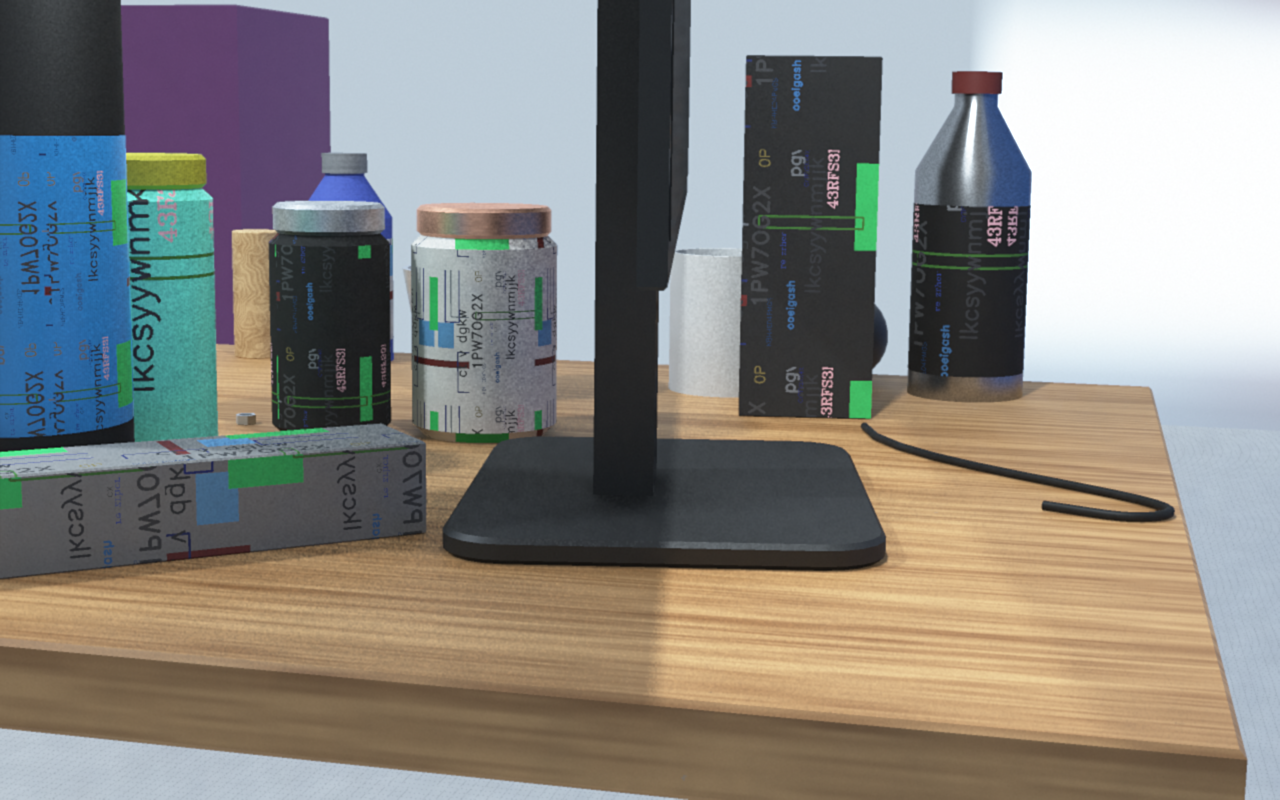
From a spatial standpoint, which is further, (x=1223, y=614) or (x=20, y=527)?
(x=1223, y=614)

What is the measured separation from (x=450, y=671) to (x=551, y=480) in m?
0.239

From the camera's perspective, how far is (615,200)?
722 mm

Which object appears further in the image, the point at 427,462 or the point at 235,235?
the point at 235,235

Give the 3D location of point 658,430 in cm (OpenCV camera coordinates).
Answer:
(1.0, 1.6, 95.5)

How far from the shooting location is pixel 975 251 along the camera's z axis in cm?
105.0

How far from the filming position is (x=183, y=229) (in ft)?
2.624

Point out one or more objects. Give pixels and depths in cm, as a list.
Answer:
- box [809,235]: 98.4 cm
- jar [484,321]: 89.5 cm

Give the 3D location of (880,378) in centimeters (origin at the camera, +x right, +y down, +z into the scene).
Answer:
(15.6, -1.4, 115.9)

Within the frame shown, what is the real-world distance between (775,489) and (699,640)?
0.194 m

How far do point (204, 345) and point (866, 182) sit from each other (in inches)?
14.67

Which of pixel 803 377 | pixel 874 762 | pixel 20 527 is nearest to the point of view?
pixel 874 762

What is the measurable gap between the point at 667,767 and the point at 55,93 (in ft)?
1.177

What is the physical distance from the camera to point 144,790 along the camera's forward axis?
2312mm

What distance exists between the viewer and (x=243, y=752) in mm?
548

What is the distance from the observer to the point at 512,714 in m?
0.523

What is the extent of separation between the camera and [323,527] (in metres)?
0.689

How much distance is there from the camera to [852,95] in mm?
971
